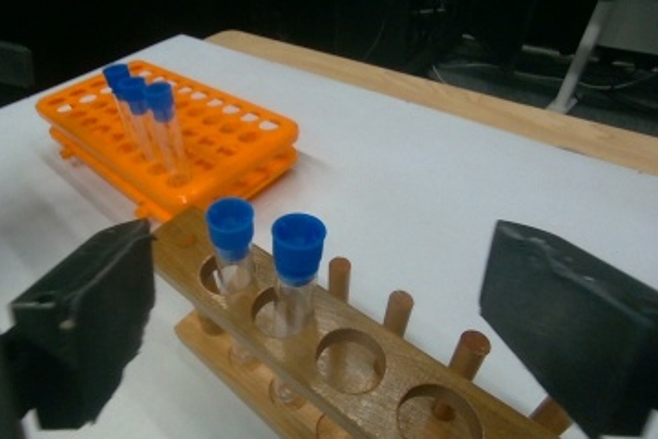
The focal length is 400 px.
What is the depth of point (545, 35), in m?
1.816
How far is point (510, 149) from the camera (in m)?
0.344
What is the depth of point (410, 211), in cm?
29.9
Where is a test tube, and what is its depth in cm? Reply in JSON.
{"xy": [169, 139], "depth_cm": 24.5}
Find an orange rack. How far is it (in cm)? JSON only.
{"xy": [238, 136], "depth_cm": 30.7}
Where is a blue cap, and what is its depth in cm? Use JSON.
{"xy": [298, 227], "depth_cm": 12.3}
